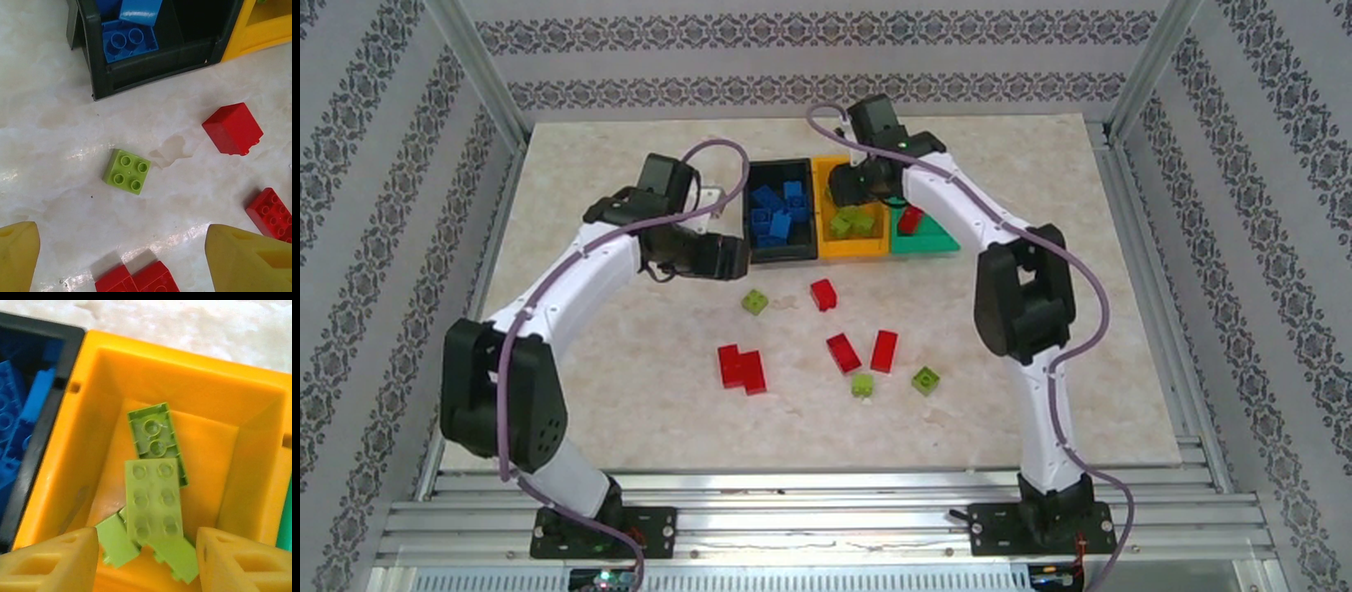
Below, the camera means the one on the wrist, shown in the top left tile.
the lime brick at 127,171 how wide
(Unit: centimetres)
Approx. 3.5 cm.
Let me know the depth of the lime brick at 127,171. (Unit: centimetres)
Approx. 20.5 cm.
